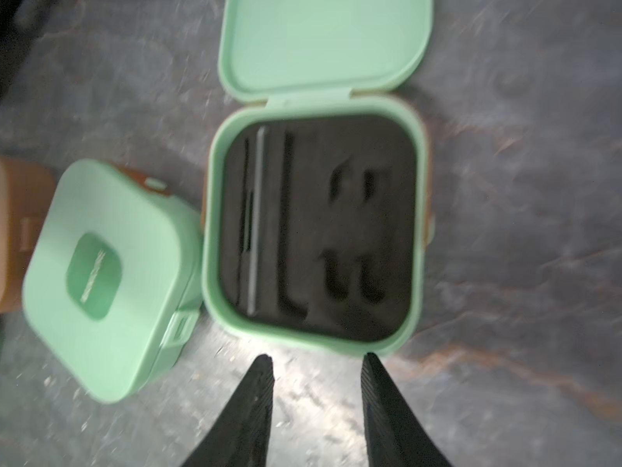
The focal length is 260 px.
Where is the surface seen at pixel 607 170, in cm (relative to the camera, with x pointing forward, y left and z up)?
(10.7, -12.6, 2.5)

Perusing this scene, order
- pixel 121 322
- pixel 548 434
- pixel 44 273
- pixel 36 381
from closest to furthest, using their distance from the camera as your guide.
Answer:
pixel 548 434
pixel 121 322
pixel 44 273
pixel 36 381

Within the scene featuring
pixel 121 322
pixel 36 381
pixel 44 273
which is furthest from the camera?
pixel 36 381

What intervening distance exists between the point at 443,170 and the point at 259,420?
4.87 inches

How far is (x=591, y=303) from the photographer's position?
0.107 meters

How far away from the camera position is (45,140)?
217 millimetres

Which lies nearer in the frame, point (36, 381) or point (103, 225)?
point (103, 225)

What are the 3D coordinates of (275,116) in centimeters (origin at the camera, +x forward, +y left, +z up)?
(14.0, 1.9, 5.9)

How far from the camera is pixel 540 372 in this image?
11.2cm

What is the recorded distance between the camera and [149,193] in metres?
0.150

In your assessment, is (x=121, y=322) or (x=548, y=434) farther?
(x=121, y=322)

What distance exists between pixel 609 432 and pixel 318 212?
149 mm

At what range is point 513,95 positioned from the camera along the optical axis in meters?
0.117

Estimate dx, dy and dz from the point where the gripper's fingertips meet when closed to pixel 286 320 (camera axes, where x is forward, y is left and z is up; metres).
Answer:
(0.039, 0.016, 0.007)

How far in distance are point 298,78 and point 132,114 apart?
12.8cm

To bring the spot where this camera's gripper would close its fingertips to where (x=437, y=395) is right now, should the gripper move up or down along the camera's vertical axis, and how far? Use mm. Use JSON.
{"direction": "down", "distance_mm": 23}

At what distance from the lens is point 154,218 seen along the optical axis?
5.63 inches

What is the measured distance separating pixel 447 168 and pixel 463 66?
1.85 inches

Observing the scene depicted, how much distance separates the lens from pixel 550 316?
0.366 feet

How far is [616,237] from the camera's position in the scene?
0.105 metres

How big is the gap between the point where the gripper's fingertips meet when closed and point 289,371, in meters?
0.058

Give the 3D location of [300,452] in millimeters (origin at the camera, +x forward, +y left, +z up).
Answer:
(144, 6, -110)

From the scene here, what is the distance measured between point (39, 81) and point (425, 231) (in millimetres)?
318

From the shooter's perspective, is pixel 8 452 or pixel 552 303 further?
pixel 8 452

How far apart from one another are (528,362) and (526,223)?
57 millimetres

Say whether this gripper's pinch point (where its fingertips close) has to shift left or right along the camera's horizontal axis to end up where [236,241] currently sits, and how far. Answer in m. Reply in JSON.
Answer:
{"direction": "left", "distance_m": 0.044}

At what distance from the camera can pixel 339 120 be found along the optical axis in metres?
0.132
